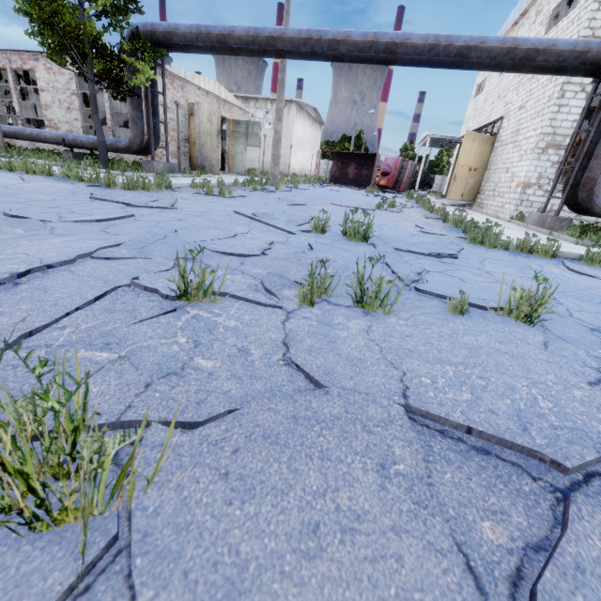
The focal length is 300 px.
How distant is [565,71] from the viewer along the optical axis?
9617 mm

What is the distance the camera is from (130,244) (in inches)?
122

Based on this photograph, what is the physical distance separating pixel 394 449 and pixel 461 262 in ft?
13.7

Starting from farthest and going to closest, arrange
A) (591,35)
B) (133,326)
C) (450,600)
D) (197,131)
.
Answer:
(197,131) → (591,35) → (133,326) → (450,600)

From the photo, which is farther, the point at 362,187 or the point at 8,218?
the point at 362,187

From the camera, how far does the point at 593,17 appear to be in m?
11.3

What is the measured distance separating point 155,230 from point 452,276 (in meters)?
3.96

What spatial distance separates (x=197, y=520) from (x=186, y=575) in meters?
0.12

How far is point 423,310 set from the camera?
2.63 m

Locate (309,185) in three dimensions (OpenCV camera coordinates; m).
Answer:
(0.66, -8.55, 22.34)

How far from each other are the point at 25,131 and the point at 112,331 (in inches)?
744

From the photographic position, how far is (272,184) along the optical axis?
16312mm

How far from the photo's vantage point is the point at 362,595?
0.77 m

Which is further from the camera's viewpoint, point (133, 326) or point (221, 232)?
point (221, 232)

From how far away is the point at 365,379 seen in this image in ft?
5.07

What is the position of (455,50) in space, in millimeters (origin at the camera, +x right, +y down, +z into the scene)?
(4792, -7717, 9266)

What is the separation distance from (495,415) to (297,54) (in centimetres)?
1386

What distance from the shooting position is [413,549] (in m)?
0.87

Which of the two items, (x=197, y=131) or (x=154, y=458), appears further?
(x=197, y=131)

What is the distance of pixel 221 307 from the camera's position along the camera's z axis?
2.19m

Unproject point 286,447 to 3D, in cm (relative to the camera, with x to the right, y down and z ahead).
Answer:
(-5, 53, 109)

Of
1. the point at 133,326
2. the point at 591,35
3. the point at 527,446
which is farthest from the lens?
the point at 591,35

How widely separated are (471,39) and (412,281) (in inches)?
407
